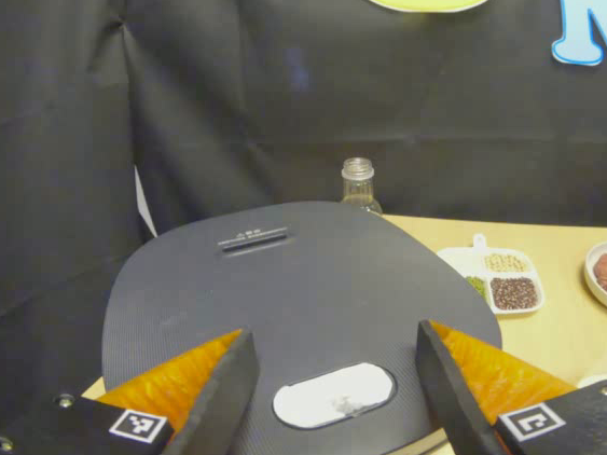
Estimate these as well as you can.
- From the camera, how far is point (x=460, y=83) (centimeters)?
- Roughly 55.8cm.
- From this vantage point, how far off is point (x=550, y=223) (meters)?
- Somewhere near 0.655m.
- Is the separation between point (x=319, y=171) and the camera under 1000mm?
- Yes.
